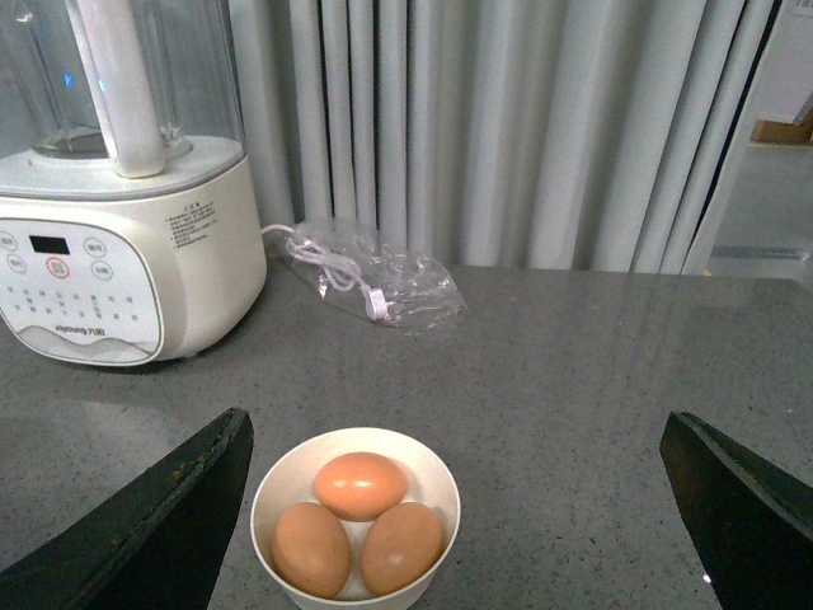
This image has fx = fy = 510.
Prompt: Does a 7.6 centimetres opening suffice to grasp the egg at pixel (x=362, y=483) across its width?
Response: yes

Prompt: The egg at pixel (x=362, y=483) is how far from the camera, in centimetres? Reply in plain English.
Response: The camera sees the egg at pixel (x=362, y=483) at a depth of 30.6 centimetres.

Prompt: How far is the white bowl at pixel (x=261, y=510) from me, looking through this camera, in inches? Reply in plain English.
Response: The distance from the camera to the white bowl at pixel (x=261, y=510) is 11.3 inches.

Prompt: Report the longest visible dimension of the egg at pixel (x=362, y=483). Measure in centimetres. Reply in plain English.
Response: The estimate for the length of the egg at pixel (x=362, y=483) is 5.8 centimetres.

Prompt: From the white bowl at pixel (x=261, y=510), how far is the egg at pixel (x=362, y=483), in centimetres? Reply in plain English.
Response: Going straight from the white bowl at pixel (x=261, y=510) to the egg at pixel (x=362, y=483) covers 6.0 centimetres.

